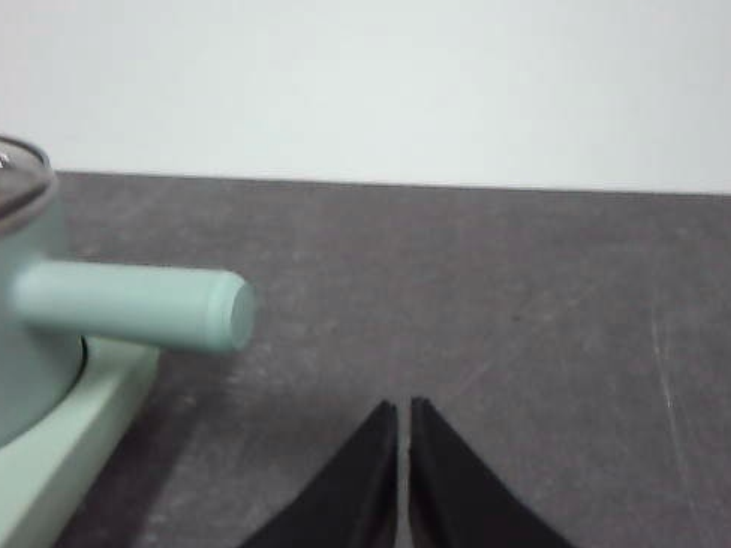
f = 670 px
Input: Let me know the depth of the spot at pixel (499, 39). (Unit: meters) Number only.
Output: 0.671
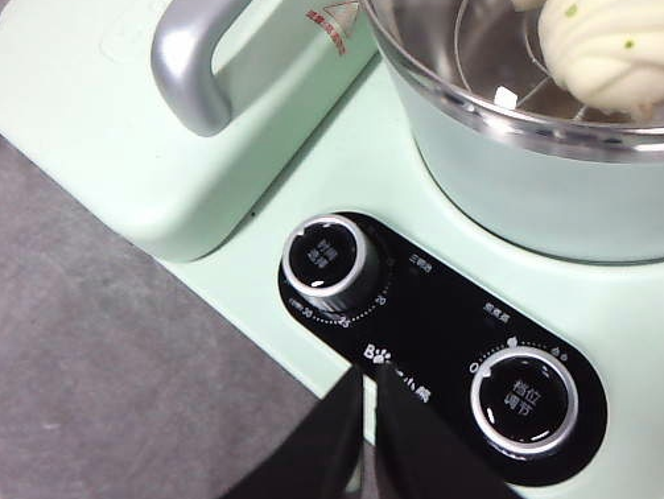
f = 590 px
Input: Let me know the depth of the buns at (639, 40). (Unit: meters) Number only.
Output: 0.168
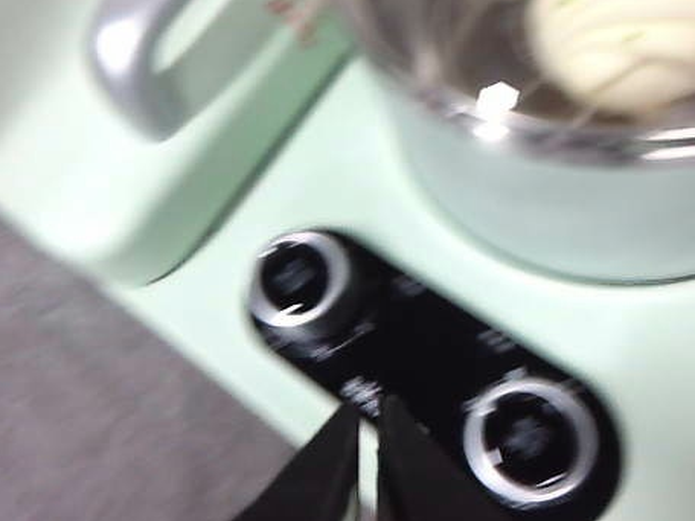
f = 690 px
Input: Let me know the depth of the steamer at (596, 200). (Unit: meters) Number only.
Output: 0.161
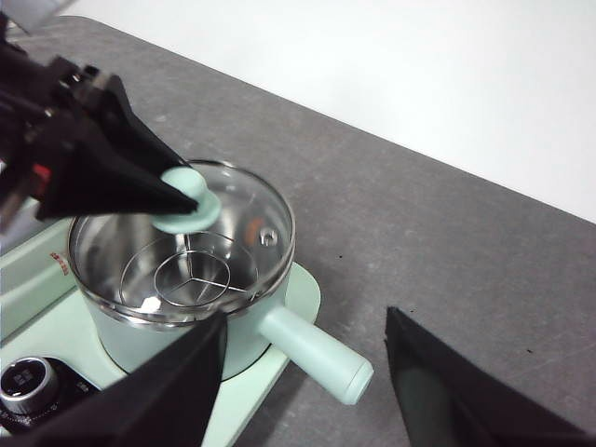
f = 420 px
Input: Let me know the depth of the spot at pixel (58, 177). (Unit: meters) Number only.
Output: 0.214
